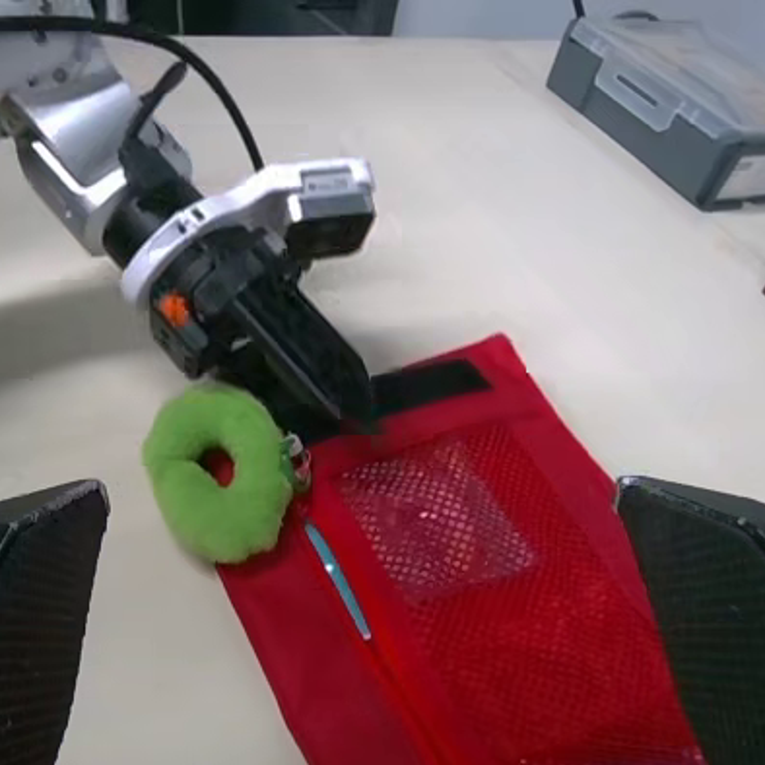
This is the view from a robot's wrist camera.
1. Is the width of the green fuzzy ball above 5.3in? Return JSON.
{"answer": false}
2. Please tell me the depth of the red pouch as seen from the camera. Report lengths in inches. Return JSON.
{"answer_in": 10.4}
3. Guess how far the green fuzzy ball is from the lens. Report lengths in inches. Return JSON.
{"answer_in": 11.7}
